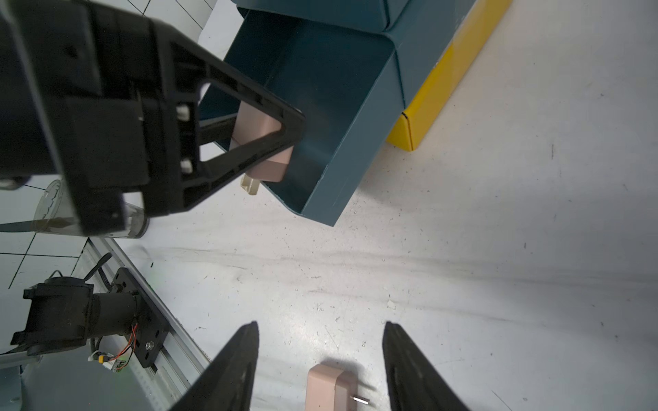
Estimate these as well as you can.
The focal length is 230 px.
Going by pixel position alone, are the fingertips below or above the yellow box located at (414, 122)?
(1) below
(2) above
1
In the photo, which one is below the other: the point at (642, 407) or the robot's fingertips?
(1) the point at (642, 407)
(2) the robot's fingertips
1
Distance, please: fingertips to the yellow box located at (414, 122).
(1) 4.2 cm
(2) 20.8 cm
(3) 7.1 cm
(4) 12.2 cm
2
